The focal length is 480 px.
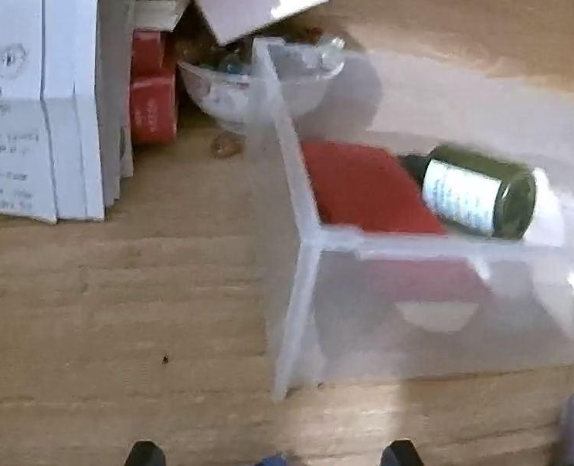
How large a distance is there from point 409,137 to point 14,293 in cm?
23.3

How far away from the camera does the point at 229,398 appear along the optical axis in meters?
0.163

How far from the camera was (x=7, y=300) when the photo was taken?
0.185 m

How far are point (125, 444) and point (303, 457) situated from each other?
0.062m

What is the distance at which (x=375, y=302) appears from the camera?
0.136 metres

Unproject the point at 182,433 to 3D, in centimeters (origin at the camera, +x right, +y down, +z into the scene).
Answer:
(-3.6, 6.8, 14.9)

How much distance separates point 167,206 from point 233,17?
0.387 ft

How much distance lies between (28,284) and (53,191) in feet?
0.158

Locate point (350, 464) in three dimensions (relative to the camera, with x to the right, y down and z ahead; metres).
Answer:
(0.022, 0.079, 0.148)

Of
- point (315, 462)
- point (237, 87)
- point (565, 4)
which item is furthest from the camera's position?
point (565, 4)

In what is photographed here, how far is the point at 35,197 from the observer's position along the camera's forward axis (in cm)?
21.6

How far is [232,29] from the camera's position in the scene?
260 mm

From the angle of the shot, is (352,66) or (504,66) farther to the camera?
(504,66)

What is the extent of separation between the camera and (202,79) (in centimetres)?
26.6

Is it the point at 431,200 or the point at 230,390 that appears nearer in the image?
the point at 230,390

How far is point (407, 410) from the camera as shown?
168 mm

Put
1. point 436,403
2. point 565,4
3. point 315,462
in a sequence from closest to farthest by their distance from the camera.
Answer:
point 315,462
point 436,403
point 565,4

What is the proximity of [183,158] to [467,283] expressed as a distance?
198 mm

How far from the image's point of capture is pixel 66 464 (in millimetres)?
133

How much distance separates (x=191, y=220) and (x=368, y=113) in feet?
0.388

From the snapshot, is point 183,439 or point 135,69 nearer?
point 183,439

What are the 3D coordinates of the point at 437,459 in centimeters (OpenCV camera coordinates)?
(5.6, 8.0, 15.2)

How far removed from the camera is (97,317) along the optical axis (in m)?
0.184
